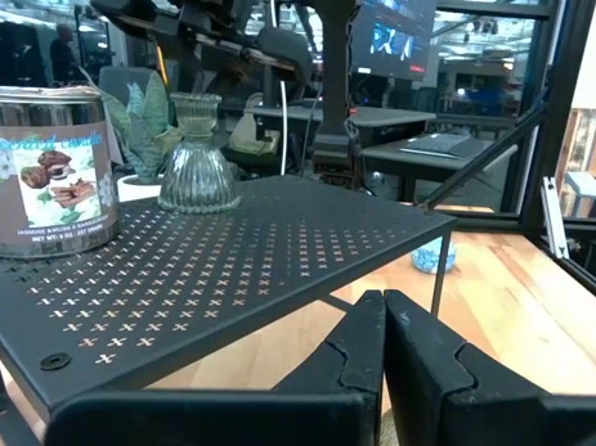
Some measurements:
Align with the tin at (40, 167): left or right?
left

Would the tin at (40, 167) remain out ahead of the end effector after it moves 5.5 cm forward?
yes

